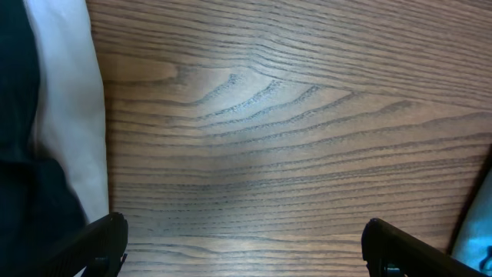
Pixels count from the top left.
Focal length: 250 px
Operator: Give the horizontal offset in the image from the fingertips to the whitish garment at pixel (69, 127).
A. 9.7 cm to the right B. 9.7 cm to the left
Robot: B
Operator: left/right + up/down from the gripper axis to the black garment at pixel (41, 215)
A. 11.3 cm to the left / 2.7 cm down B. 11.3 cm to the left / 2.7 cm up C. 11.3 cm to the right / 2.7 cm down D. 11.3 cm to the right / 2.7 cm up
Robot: A
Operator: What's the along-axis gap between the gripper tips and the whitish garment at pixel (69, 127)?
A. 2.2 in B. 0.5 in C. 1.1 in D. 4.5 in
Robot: A
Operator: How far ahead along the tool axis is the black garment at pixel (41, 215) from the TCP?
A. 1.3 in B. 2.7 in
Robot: A
